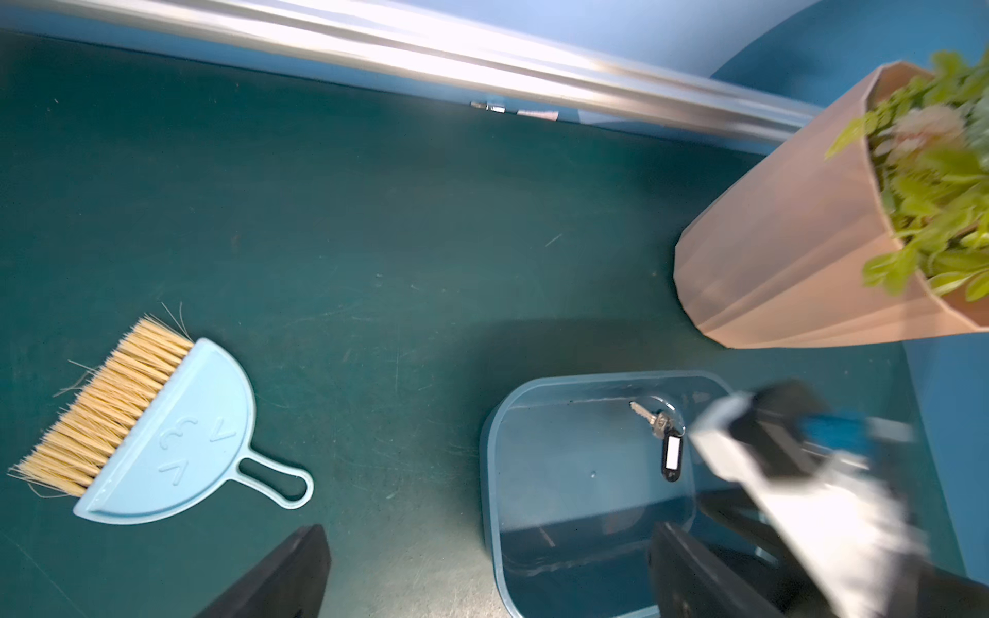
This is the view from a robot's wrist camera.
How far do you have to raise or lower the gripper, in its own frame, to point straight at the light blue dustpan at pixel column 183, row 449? Move 8.7 centimeters down.
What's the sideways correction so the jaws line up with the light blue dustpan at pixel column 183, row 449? Just about 20.9 centimeters left.
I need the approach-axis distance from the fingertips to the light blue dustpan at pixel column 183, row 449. 11.4 centimeters.
